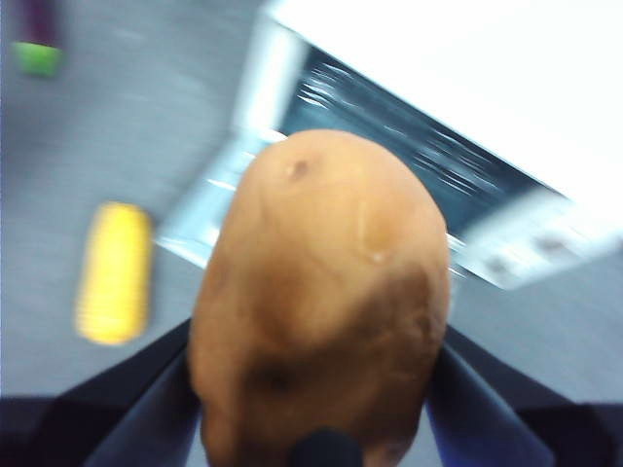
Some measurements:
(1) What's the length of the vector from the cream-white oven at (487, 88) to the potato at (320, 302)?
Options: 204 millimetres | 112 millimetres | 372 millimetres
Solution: 372 millimetres
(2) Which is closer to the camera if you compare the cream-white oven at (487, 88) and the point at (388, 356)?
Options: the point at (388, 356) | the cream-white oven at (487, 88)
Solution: the point at (388, 356)
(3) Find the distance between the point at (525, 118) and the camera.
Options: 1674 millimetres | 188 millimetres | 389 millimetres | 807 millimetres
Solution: 389 millimetres
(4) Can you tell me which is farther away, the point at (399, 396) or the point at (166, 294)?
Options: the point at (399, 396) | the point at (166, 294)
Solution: the point at (166, 294)
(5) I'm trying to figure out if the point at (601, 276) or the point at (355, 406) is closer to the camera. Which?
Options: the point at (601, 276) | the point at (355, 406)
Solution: the point at (355, 406)
